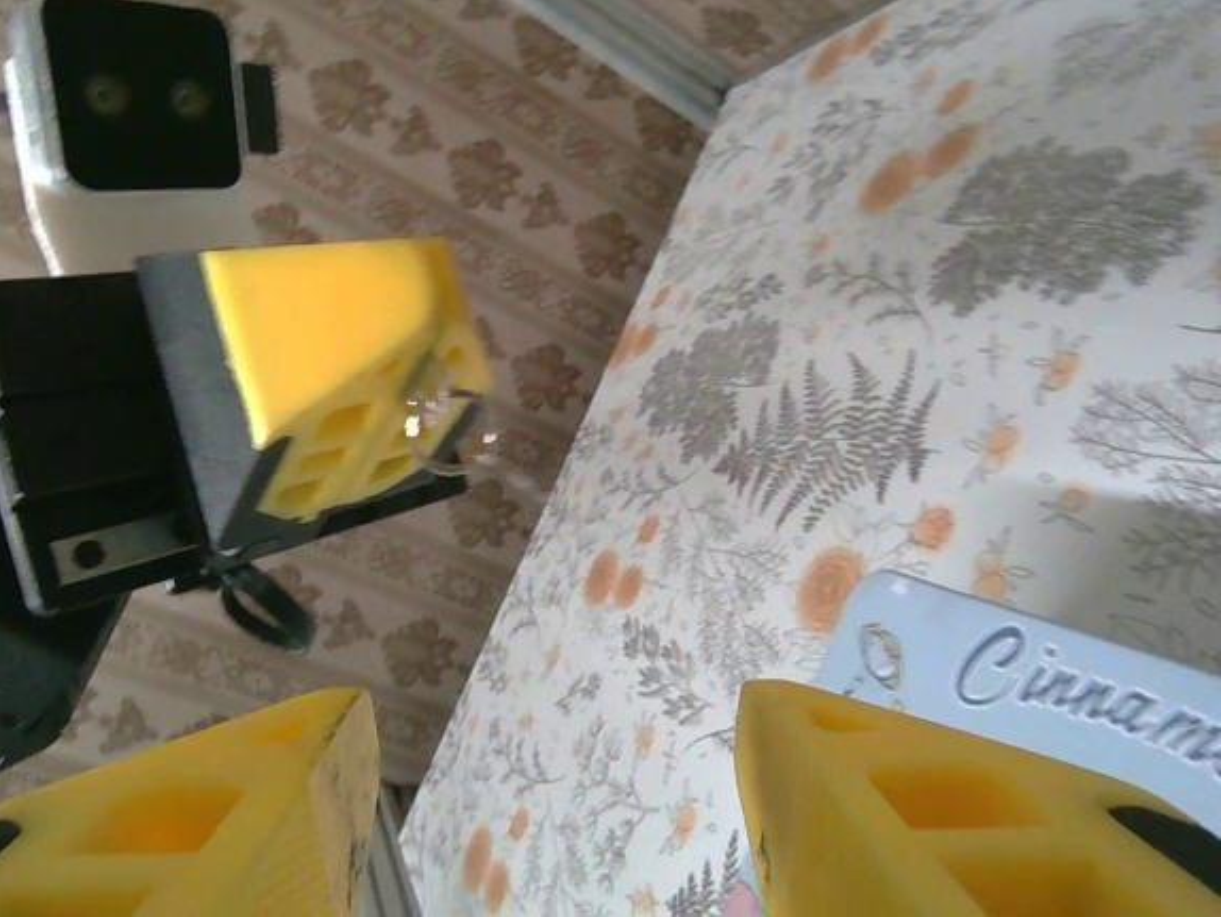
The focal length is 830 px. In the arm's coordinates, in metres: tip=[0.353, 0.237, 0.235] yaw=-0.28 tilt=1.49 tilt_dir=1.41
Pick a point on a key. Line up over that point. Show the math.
Key: pixel (439, 422)
Spot straight below the gripper: right of the picture
Gap right in the picture ≈ -0.019 m
Gap up in the picture ≈ 0.074 m
Picture right, in the arm's axes = (cos(yaw), sin(yaw)) = (cos(-0.28), sin(-0.28)) = (0.961, -0.276)
Picture up, in the arm's axes = (-sin(yaw), cos(yaw)) = (0.276, 0.961)
Move = gap right × picture right + gap up × picture up = -0.019 × (0.961, -0.276) + 0.074 × (0.276, 0.961) = (0.002, 0.076) m
New position = tip + move = (0.353, 0.237) + (0.002, 0.076) = (0.355, 0.313) m
Distance to move = √(0.002² + 0.076²) = 0.076 m
Lined up to begin with (within 0.02 m)? 0.076 ≥ 0.02, so no
